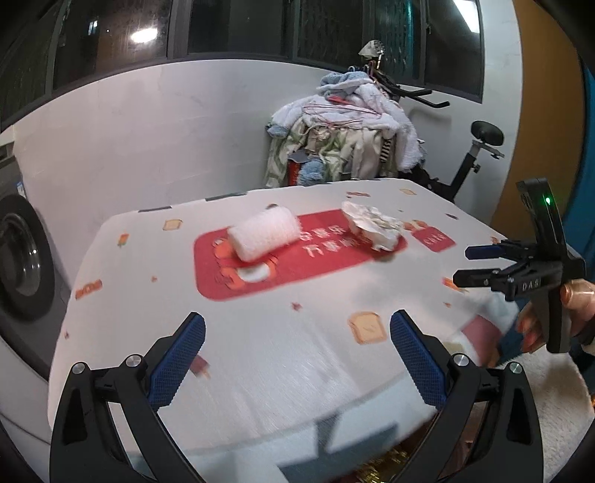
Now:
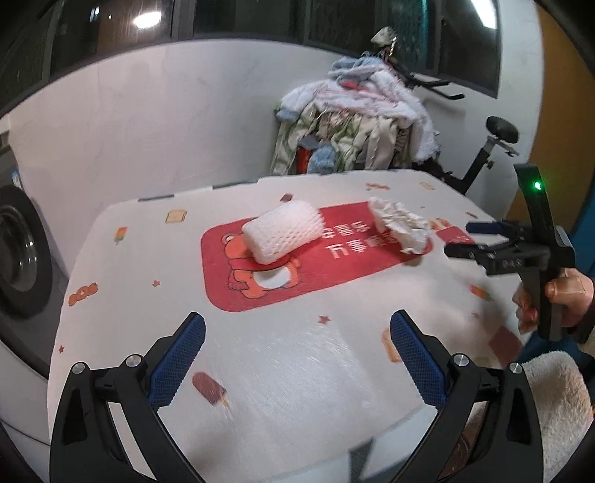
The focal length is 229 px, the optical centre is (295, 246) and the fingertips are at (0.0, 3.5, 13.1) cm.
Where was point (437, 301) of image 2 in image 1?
[409, 292]
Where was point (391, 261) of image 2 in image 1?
[363, 257]
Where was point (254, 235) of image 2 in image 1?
[238, 238]
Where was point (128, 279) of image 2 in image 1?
[129, 277]
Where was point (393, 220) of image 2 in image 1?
[364, 221]
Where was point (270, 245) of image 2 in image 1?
[251, 245]
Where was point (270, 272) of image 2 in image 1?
[251, 268]
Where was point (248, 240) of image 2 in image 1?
[233, 242]
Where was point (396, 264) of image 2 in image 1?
[368, 260]
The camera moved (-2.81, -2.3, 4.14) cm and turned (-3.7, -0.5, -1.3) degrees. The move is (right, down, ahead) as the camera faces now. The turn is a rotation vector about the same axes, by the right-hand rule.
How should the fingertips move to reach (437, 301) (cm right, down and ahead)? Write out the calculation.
In image 1: (409, 292)
Lens distortion: too large to triangulate
Depth ≈ 25.9 cm
Right of the camera ≈ 19.1 cm
Down from the camera ≈ 7.4 cm
Offset = (right, down, depth) - fingertips = (19.1, 7.4, 25.9) - (0.0, 3.5, 13.1) = (19.1, 3.9, 12.8) cm
Is that point where the fingertips would close? no
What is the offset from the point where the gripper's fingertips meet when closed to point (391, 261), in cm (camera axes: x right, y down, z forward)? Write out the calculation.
In image 1: (363, 257)
Lens distortion: too large to triangulate
Depth ≈ 32.0 cm
Right of the camera ≈ 14.3 cm
Down from the camera ≈ 2.1 cm
Offset = (right, down, depth) - fingertips = (14.3, 2.1, 32.0) - (0.0, 3.5, 13.1) = (14.3, -1.4, 18.9) cm
Is that point where the fingertips would close? no
